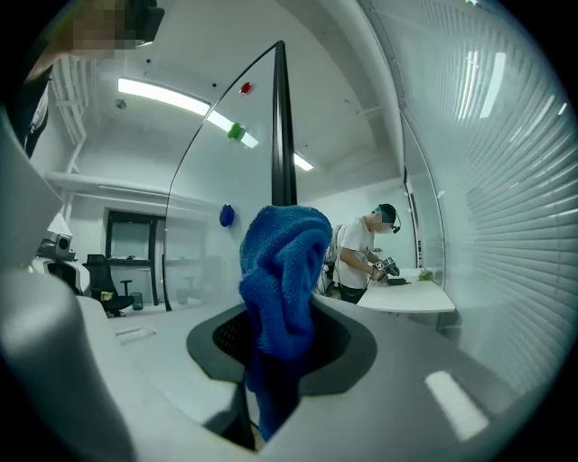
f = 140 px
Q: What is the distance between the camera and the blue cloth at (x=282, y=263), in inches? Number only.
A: 3.1
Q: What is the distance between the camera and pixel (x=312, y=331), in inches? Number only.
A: 3.1
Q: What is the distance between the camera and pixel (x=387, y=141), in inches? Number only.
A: 87.2
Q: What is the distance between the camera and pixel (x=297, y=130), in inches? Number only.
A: 85.5
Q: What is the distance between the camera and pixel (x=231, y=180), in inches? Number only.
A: 7.5
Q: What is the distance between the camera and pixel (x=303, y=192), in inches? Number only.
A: 138.2
